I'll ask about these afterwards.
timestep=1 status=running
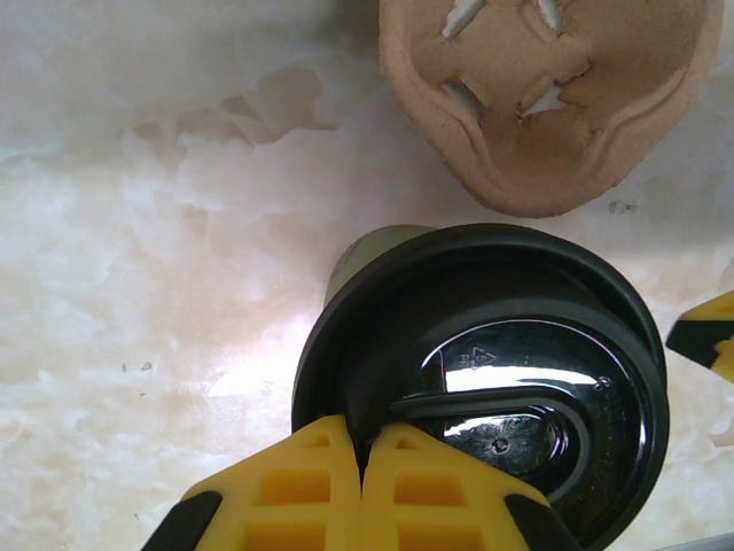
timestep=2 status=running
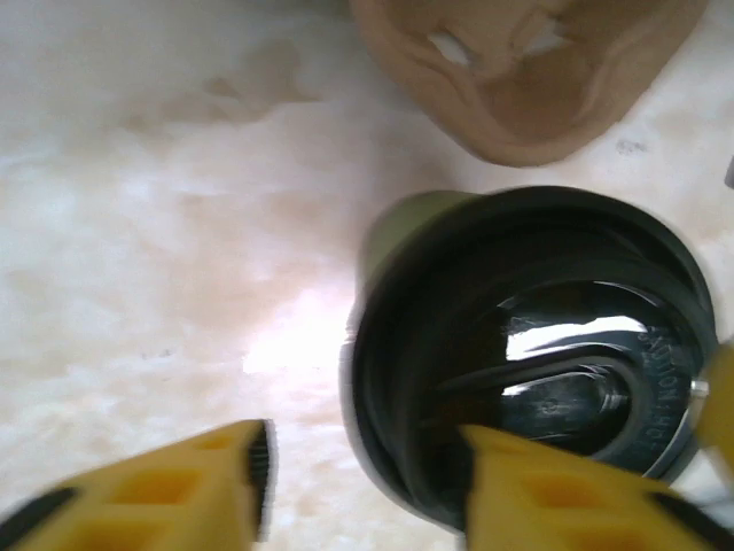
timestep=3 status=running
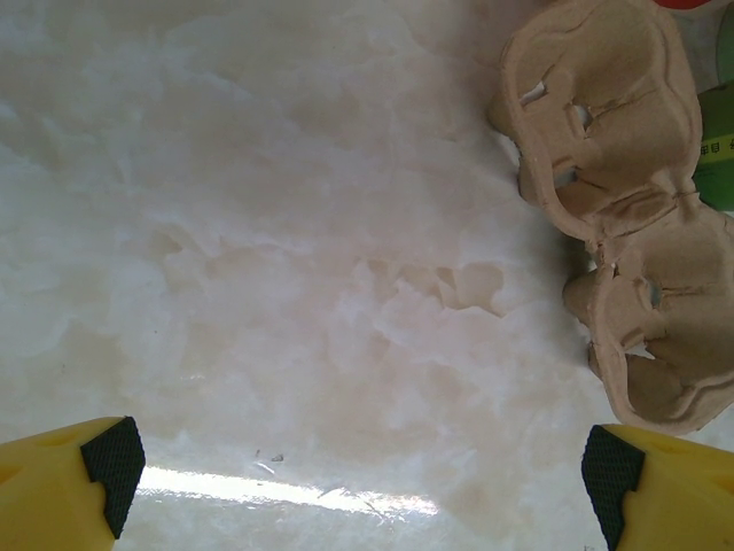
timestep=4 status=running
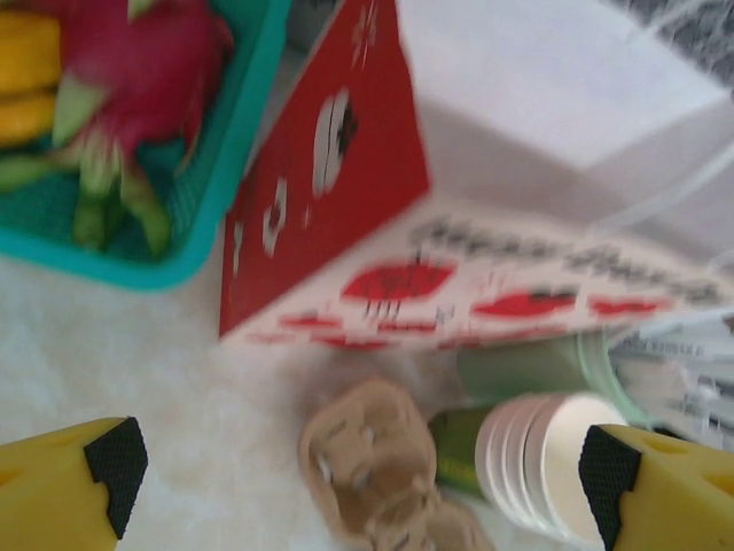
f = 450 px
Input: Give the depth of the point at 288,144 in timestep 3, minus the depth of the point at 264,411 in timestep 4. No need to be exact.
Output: -0.14 metres
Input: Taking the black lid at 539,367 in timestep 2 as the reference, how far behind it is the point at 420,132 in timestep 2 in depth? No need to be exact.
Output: 0.10 metres
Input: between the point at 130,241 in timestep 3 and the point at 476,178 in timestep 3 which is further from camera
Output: The point at 476,178 in timestep 3
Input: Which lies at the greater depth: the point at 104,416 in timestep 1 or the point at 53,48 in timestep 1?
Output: The point at 104,416 in timestep 1
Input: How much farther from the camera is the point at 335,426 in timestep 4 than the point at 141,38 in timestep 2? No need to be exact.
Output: 0.20 metres
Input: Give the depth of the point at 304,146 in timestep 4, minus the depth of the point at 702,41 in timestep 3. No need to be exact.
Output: -0.06 metres
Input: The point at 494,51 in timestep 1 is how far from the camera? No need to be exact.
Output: 0.18 metres
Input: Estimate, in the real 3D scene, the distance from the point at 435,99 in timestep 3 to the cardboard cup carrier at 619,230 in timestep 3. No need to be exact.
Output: 0.11 metres
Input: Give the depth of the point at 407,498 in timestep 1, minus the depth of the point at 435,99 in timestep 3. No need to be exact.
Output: -0.15 metres
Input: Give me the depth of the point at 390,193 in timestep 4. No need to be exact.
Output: 0.14 metres
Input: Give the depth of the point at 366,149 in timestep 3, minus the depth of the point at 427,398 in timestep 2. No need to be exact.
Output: 0.13 metres
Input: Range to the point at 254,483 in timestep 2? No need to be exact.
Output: 0.09 metres
